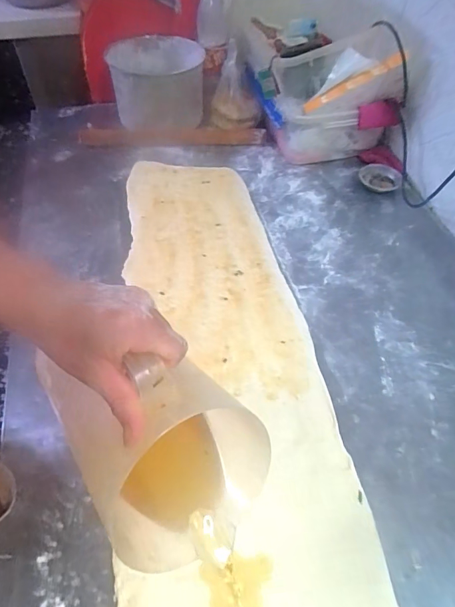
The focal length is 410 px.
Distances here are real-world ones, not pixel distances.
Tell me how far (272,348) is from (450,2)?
0.617m

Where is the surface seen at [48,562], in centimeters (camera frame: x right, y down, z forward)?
(-19.1, 27.7, 43.4)

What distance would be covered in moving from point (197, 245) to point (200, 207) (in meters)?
0.100

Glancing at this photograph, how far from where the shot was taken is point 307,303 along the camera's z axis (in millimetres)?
657

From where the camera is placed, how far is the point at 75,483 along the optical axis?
484 mm

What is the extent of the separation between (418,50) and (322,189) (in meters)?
0.279

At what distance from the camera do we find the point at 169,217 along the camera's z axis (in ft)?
2.522

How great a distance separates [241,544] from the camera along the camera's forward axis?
450mm

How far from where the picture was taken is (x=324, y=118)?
2.555ft

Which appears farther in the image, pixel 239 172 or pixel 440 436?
pixel 239 172

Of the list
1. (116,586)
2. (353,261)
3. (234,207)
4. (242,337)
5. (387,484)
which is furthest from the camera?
(234,207)

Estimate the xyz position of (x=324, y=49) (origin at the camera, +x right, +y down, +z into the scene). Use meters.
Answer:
(0.164, -0.429, 0.686)

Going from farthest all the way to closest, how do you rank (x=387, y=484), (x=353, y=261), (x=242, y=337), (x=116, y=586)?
(x=353, y=261)
(x=242, y=337)
(x=387, y=484)
(x=116, y=586)

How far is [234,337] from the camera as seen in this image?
23.90 inches

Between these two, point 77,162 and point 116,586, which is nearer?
point 116,586

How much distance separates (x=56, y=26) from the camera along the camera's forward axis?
1320 mm

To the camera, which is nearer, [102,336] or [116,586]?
[102,336]

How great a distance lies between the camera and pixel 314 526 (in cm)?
45.6

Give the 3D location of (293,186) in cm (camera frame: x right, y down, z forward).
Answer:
(13.5, -24.3, 83.9)

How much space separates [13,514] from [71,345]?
32.5 centimetres

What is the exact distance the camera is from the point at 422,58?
0.717 metres

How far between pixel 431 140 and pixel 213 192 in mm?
420

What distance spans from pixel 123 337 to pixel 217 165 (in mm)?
695
